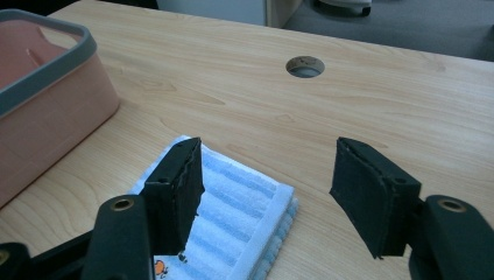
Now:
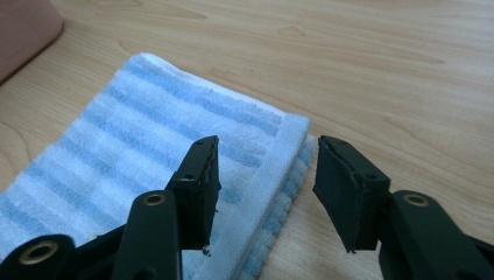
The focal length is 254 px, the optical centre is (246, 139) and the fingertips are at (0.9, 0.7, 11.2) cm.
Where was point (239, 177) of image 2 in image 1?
[249, 224]
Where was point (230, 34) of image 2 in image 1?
[241, 118]
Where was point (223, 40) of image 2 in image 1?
[236, 122]
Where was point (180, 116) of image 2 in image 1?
[209, 181]
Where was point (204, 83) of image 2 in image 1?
[226, 159]
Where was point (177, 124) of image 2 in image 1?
[208, 186]
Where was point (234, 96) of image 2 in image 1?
[246, 169]
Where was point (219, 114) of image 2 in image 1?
[236, 181]
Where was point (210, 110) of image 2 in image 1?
[230, 178]
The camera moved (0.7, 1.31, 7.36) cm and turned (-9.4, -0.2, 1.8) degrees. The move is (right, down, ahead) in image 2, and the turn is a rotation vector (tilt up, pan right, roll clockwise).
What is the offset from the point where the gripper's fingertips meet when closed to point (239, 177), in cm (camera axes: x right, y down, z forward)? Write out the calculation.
Match in image 1: (249, 224)
Lens distortion: small, but the parallax is too slight for a reliable depth
Depth by eye: about 11.3 cm
Right of the camera = (x - centre x) * depth / focal length = (239 - 246) * 11.3 / 254 = -0.3 cm
Down from the camera = (y - centre y) * depth / focal length = (177 - 139) * 11.3 / 254 = 1.7 cm
Offset = (right, down, depth) - fingertips = (-0.3, 1.7, 11.3) - (0.9, 0.7, 11.2) = (-1.2, 1.0, 0.1) cm
Between the fingers? yes
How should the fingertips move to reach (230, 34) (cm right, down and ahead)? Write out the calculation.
Match in image 1: (241, 118)
Lens distortion: small
With the camera's turn undone = (241, 118) rotated by (9.4, 0.2, -1.8) degrees = (240, 75)
Disparity in y = 75 - 34 = 41 px
Pixels from centre = 75 - 139 = -64 px
Depth = (focal length * move down - pixels from centre * move ahead) / disparity = (254 * 1.31 - (-64) * 7.36) / 41 = (332.74 - (-471.04)) / 41 = 803.78 / 41 = 19.6 cm
Right of the camera = (x - centre x) * depth / focal length = (230 - 246) * 19.6 / 254 = -1.2 cm
Down from the camera = (y - centre y) * depth / focal length = (34 - 139) * 19.6 / 254 = -8.1 cm
Offset = (right, down, depth) - fingertips = (-1.2, -8.1, 19.6) - (0.9, 0.7, 11.2) = (-2.1, -8.8, 8.4) cm
Between the fingers? no
